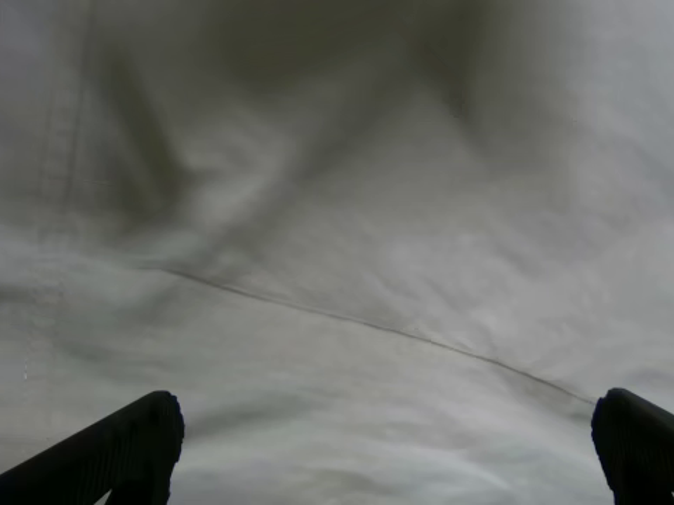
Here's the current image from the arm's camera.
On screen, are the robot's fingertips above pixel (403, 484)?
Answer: Yep
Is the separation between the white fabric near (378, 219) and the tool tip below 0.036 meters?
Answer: Nope
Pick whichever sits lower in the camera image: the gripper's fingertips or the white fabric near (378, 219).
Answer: The gripper's fingertips
